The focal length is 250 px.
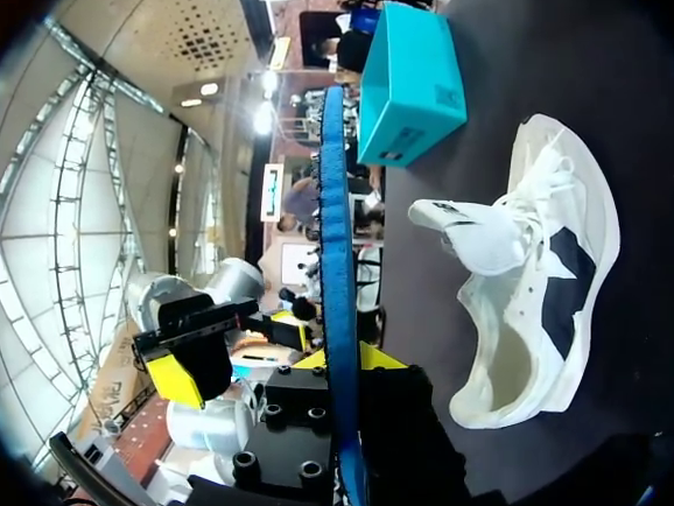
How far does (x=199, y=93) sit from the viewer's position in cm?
437.3

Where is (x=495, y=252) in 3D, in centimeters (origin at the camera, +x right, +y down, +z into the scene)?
(8.8, 0.0, 11.7)

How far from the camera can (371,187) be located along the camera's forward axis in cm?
251.4

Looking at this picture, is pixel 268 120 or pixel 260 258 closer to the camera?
pixel 268 120

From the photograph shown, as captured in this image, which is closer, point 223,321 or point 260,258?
point 223,321

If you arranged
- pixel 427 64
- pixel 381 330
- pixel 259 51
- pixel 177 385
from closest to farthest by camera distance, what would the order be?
pixel 177 385
pixel 427 64
pixel 381 330
pixel 259 51

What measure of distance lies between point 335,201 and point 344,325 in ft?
0.130

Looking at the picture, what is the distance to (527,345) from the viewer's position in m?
0.114

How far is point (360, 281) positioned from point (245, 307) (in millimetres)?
1237

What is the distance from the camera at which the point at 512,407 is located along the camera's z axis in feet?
0.407

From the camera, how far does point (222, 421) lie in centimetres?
34.7

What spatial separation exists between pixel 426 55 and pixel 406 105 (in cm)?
13.5

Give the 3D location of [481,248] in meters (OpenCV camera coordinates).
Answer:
(0.077, -0.002, 0.115)

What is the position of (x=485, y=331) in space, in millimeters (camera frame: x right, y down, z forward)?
(131, 71, 182)

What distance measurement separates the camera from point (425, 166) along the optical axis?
0.530m

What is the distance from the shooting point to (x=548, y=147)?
12.0 cm

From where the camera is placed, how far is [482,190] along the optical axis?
313 millimetres

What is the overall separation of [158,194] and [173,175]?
66.9 centimetres

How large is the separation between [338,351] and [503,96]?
369 millimetres

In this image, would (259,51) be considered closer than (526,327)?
No

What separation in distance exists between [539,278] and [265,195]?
21.261ft

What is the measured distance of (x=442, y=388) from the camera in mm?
388

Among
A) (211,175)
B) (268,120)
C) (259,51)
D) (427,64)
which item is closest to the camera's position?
(427,64)
